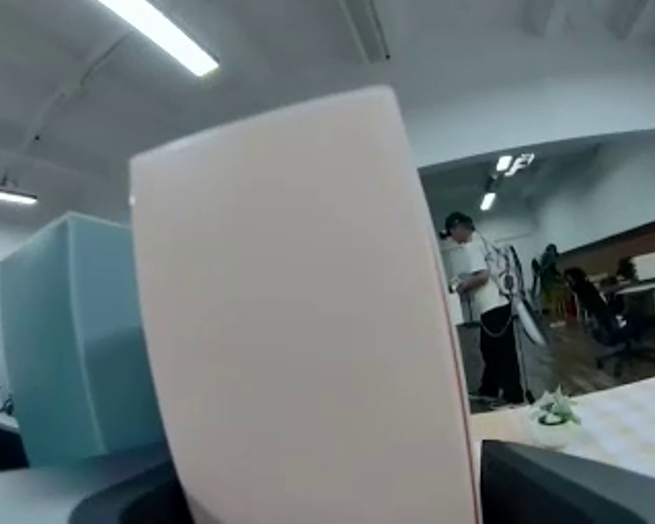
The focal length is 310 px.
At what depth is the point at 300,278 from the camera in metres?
0.064

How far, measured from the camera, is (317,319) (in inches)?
2.47

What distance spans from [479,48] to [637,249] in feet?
10.367

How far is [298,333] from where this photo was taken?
63mm

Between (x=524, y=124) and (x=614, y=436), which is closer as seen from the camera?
(x=614, y=436)

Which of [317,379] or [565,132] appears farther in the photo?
[565,132]

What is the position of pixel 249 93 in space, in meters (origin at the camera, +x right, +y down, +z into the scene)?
(-0.873, -1.853, 3.220)

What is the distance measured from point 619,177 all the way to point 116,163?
685.2cm

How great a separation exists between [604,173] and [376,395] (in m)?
5.169

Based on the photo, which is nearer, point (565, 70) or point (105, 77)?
point (565, 70)

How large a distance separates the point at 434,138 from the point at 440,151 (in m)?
0.129

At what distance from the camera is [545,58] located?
7.160 ft

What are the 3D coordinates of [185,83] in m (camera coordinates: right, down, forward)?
(-1.488, -1.867, 2.931)

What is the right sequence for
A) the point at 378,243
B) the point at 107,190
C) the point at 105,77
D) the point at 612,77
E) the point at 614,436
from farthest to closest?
the point at 107,190 > the point at 105,77 > the point at 612,77 > the point at 614,436 > the point at 378,243

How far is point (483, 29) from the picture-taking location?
239.7cm

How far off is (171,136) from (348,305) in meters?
4.316

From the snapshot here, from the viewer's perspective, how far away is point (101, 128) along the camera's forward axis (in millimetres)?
3288

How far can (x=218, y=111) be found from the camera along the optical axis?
10.980 feet

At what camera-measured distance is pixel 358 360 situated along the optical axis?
0.202 feet

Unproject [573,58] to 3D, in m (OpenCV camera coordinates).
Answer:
(2.171, -1.919, 2.077)

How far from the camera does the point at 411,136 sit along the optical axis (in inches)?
102.25

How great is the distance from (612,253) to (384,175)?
17.413 ft

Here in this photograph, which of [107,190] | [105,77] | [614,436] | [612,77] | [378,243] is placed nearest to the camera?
[378,243]
